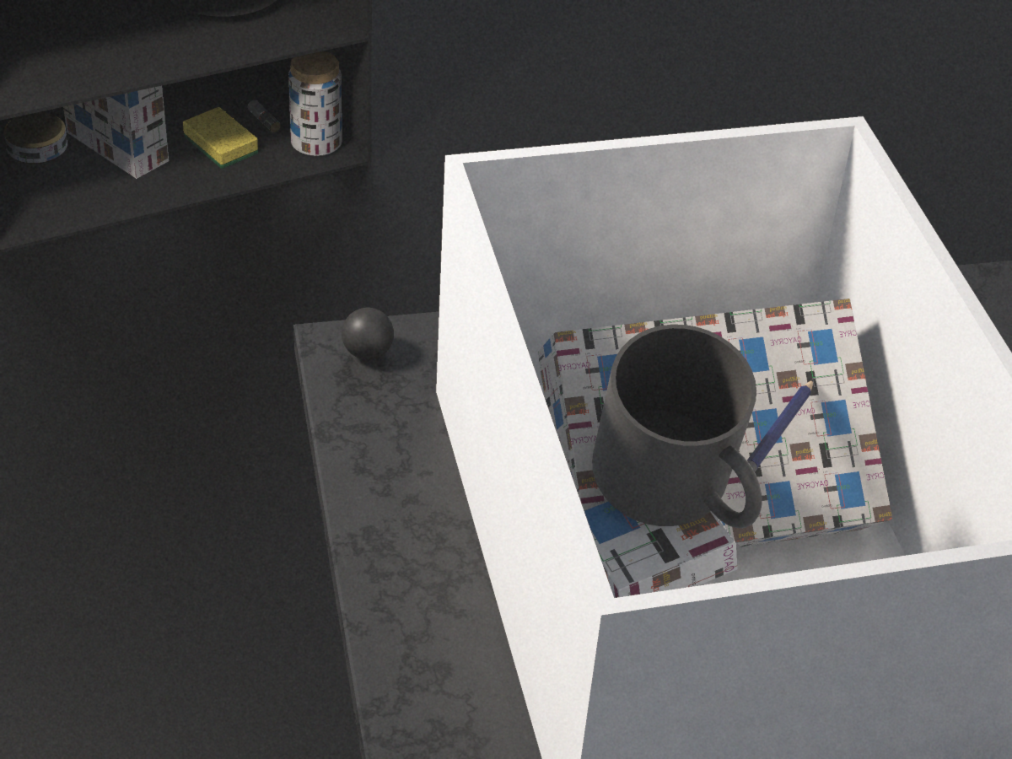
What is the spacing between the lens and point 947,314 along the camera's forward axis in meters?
1.151

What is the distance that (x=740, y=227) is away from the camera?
130.0 centimetres

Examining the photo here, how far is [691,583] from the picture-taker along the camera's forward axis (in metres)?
1.139

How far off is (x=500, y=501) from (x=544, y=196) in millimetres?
221

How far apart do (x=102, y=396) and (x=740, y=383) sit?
127.0cm

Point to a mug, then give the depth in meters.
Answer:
(681, 406), 1.179 meters

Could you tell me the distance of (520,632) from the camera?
3.755 ft

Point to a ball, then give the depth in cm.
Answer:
[368, 333], 135.2 cm

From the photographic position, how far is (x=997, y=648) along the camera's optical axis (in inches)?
40.73

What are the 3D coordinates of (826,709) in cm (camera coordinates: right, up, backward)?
(18.5, -19.0, -103.8)

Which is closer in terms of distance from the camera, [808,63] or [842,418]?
[842,418]

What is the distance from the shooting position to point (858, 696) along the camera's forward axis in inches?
40.80

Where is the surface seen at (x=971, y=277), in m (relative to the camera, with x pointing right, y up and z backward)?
(0.385, 0.084, -1.492)

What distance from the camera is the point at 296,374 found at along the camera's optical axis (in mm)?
2257

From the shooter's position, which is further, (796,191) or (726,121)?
(726,121)

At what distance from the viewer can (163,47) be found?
2.393m

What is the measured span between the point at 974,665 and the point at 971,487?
0.144 m

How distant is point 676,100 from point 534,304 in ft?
4.920

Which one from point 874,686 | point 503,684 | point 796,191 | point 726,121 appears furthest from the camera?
point 726,121
